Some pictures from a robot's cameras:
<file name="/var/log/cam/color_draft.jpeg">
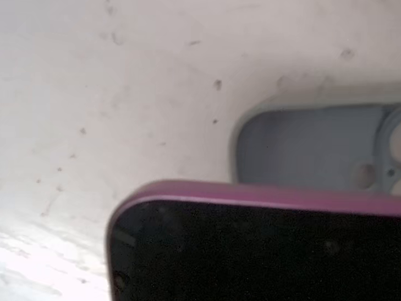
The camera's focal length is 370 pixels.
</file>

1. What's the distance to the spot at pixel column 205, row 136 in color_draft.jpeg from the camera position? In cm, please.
12.0
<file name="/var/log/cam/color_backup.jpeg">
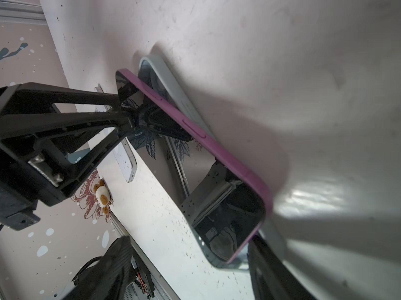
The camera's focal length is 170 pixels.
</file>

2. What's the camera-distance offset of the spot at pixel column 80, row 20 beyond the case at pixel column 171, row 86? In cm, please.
13.6
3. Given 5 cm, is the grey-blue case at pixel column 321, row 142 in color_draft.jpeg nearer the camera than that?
No
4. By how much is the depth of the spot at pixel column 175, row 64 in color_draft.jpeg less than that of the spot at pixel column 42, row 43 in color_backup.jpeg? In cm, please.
44.2
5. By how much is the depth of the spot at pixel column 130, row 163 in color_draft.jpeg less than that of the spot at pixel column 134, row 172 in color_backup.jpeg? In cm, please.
12.1
